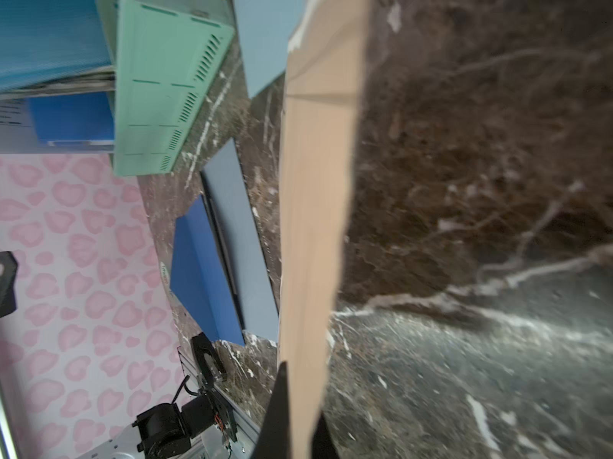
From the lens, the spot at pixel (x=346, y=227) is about 186 mm away.
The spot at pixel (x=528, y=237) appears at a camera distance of 114 mm.
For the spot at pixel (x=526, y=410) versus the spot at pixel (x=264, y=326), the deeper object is the spot at pixel (x=264, y=326).
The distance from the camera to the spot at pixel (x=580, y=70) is 94 mm.
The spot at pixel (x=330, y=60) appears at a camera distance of 165 mm.
